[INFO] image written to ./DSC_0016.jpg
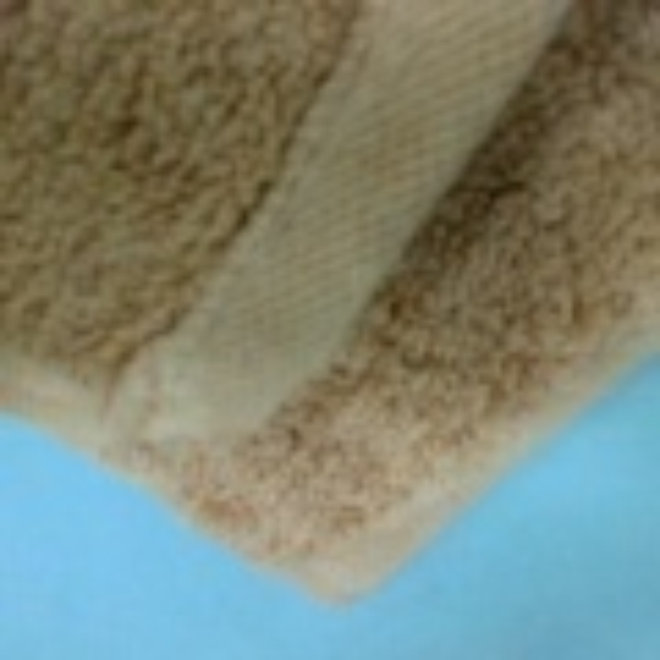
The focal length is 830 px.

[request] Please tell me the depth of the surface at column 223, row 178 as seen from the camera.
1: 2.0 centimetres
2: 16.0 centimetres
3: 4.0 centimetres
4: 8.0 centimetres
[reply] 4
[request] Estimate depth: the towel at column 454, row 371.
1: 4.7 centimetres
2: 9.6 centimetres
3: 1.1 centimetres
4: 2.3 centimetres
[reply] 2
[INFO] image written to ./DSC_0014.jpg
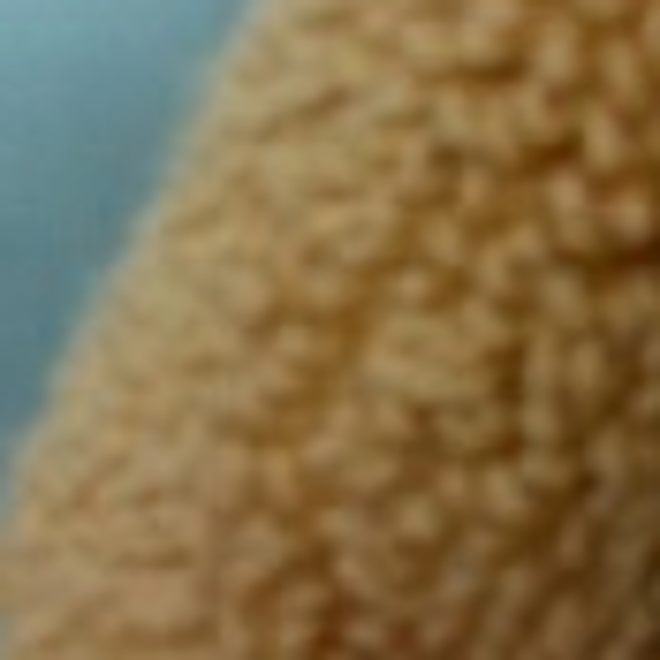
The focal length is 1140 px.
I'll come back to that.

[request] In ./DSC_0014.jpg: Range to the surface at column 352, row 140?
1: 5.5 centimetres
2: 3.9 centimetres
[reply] 1
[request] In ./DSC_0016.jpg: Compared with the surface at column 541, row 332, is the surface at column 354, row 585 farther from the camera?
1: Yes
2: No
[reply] 1
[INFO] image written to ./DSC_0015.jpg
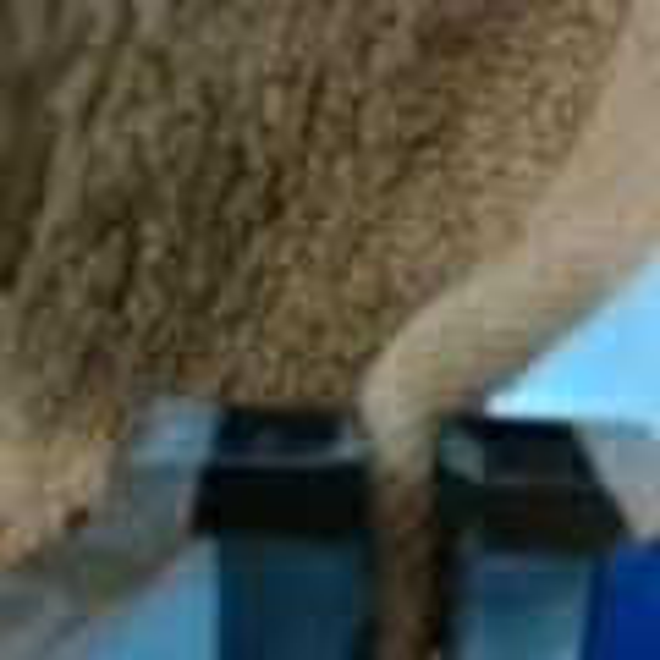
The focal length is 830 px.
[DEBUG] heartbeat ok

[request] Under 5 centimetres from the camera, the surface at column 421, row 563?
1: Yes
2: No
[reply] 2
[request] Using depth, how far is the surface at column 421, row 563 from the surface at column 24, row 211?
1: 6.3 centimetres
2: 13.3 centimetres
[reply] 1
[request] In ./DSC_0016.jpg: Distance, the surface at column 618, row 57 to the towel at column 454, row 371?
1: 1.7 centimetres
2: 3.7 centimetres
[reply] 2
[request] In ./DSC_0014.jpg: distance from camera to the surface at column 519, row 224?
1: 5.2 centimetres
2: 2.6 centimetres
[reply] 1
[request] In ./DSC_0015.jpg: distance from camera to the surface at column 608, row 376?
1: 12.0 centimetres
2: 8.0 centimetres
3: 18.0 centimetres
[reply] 1
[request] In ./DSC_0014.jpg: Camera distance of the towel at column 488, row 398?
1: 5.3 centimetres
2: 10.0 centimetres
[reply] 1
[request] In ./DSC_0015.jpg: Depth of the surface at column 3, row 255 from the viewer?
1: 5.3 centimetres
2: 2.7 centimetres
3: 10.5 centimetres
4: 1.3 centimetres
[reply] 3
